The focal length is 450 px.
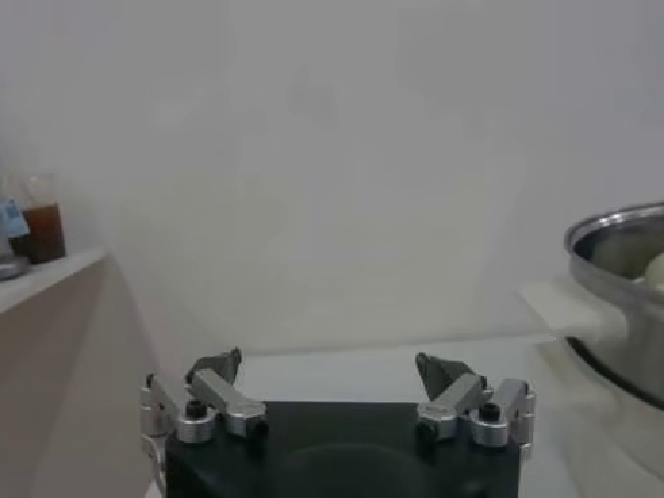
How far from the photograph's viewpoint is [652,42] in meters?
0.56

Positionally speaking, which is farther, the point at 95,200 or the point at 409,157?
the point at 95,200

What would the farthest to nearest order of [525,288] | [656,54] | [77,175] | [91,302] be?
1. [91,302]
2. [77,175]
3. [656,54]
4. [525,288]

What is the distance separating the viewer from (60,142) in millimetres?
654

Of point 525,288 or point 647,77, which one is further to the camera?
point 647,77

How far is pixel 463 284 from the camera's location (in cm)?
65.4

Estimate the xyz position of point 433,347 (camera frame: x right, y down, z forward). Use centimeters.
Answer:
(14.7, 14.2, 65.1)

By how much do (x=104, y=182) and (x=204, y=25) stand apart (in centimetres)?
27.5

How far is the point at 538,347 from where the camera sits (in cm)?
38.3

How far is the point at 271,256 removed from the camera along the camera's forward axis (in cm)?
66.9

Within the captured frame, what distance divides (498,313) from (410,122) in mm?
302

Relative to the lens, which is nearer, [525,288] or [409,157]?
[525,288]

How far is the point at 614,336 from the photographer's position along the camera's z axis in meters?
0.29

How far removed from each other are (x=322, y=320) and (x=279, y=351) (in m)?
0.09

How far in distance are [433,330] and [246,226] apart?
320 mm

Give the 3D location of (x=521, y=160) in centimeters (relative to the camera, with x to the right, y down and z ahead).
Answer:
(25.4, -11.9, 60.7)

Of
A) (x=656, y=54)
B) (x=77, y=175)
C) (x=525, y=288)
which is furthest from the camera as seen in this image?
(x=77, y=175)

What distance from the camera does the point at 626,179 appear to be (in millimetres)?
604

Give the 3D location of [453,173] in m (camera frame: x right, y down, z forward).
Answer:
(0.167, -0.103, 0.619)

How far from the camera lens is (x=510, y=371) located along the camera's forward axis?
573mm

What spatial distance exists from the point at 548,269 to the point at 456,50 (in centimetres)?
32.6

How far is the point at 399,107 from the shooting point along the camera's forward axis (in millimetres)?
603

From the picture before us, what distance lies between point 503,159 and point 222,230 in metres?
0.41
